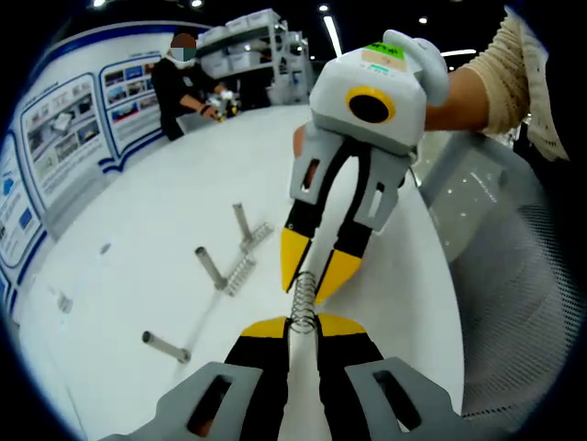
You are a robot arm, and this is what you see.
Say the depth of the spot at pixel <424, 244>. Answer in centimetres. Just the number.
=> 21.5
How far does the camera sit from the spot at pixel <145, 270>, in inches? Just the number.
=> 8.6
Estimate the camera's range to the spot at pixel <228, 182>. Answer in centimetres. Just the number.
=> 38.7
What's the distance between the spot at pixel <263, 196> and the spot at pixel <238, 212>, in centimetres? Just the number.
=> 11.8
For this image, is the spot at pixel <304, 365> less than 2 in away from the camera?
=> no
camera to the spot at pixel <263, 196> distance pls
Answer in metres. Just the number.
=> 0.331
